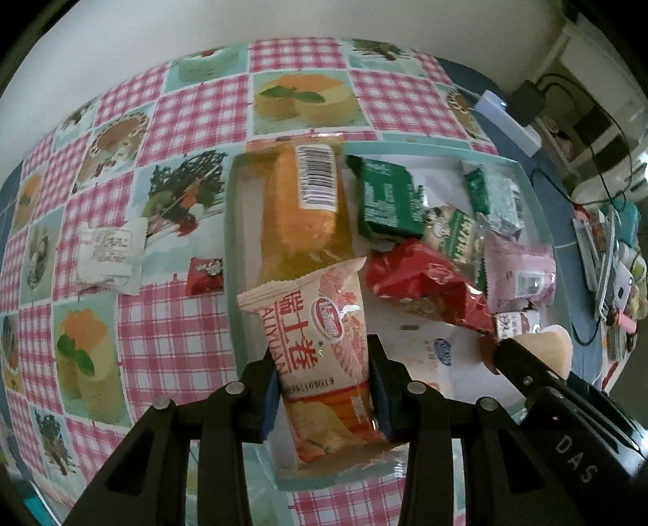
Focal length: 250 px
[request] Which is nearer in depth, the small red candy at [205, 270] or the checked tablecloth at [194, 105]?
[reply] the small red candy
[request] I'd like the distance from the camera to the white sachet at [110, 254].
[reply] roughly 148 mm
[request] What's the range from the camera to the orange packet at [307, 211]?
[reply] roughly 134 mm
[request] Estimate the distance between the camera and the green packet at [388, 202].
[reply] roughly 152 mm
[request] What's the range from the camera to the surface at [331, 164]?
[reply] roughly 144 mm
[request] Need depth of the pale chip packet at [319, 344] from the camera.
[reply] roughly 91 mm
